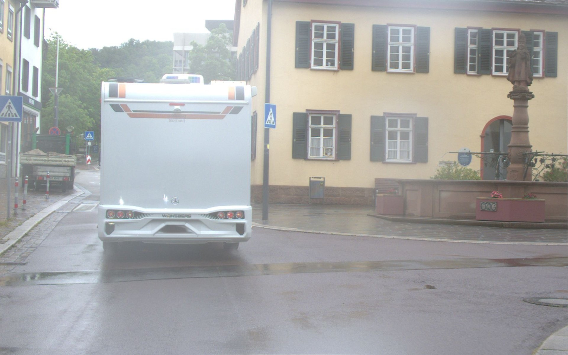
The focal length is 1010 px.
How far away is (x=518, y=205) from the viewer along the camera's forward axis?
74.6 feet

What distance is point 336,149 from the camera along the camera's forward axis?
3442cm

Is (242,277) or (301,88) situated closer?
(242,277)

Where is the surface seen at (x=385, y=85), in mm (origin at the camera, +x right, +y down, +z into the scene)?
(3530, -3008, 34536)

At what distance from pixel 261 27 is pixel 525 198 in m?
17.0

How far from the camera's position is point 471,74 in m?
34.8

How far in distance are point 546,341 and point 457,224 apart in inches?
628

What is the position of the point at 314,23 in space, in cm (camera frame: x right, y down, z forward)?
(110, -504, 3426)

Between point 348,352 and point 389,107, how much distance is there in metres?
26.8

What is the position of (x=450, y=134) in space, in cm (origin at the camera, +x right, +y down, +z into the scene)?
(579, -135, 3472)

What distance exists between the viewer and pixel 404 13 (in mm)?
34646

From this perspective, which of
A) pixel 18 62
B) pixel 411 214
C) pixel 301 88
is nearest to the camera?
pixel 411 214

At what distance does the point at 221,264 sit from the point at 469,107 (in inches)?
863

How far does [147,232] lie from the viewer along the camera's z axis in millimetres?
14383

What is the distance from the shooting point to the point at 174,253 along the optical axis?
1437 centimetres

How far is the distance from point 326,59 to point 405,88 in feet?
24.3

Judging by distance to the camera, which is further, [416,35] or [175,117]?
[416,35]

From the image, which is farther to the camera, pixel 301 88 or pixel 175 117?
pixel 301 88

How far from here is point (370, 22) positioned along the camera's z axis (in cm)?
3451

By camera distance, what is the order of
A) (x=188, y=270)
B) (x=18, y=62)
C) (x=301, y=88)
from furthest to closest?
(x=18, y=62) > (x=301, y=88) > (x=188, y=270)

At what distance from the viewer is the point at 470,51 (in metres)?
34.8

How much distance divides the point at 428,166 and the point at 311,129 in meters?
4.22

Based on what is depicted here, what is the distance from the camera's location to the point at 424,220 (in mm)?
23954
